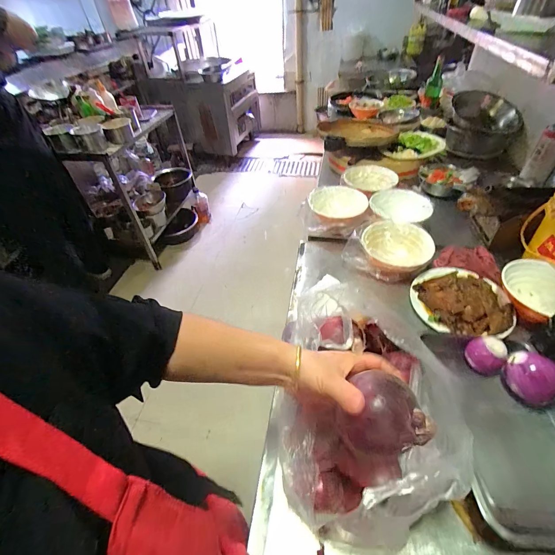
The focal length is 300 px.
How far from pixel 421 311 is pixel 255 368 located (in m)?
0.51

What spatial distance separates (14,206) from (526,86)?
2.54m

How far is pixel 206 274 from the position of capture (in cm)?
231.3

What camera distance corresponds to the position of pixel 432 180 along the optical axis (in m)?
1.07

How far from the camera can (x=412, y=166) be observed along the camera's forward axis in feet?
3.91

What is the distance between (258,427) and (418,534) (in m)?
0.95

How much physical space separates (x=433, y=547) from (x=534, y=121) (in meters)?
1.62

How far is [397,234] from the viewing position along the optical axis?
86.7 cm

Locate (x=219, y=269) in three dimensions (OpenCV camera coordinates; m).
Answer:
(-0.446, -0.060, 2.314)

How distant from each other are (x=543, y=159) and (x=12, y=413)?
142.0 cm

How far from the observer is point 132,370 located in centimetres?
39.8

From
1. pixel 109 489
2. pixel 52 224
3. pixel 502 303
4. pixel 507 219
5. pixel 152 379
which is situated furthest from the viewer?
pixel 52 224

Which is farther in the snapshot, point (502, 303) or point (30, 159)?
point (30, 159)

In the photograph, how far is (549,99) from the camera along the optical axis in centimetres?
120.5

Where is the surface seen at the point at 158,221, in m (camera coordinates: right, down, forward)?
(-0.788, -0.374, 1.986)

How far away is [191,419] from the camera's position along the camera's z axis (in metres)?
1.32

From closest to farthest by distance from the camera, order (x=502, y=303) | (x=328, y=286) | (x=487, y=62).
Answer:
(x=328, y=286), (x=502, y=303), (x=487, y=62)

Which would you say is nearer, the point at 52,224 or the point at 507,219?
the point at 507,219

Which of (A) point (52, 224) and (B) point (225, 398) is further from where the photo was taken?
(A) point (52, 224)

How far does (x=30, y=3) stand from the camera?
5.979ft

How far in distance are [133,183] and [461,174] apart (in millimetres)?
1977

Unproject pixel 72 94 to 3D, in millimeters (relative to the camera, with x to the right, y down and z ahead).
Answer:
(-1127, -1008, 1649)

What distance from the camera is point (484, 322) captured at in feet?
2.16
